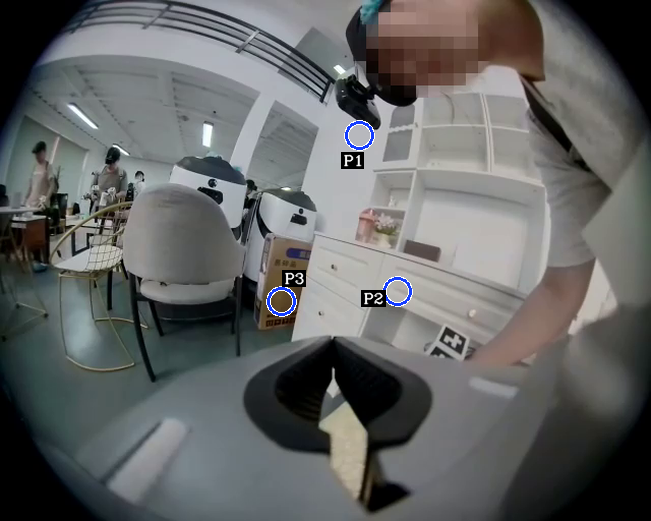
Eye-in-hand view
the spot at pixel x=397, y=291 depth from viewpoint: 0.46 meters.
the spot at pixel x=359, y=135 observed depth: 1.35 meters.
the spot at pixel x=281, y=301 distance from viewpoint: 1.05 meters.
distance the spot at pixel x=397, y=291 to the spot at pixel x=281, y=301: 0.83 meters.
